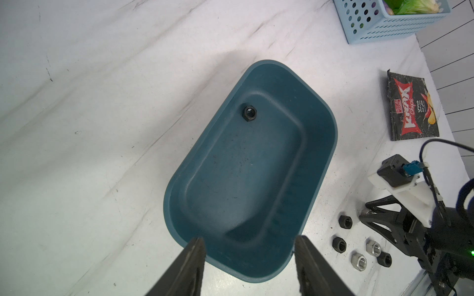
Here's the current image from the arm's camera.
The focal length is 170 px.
fingertips to the silver nut near (x=359, y=261) (mm): 329
the light blue lattice basket near (x=369, y=25) forward separation from the jaw tips along the gripper's axis (mm): 342
finger alignment to the light blue lattice basket near (x=369, y=25) (mm; positive means left and down): [-251, -146]
remaining stroke from the jaw tips to the black nut near (x=344, y=219) (mm): 154
the black nut near (x=344, y=219) horizontal side vs hand: right
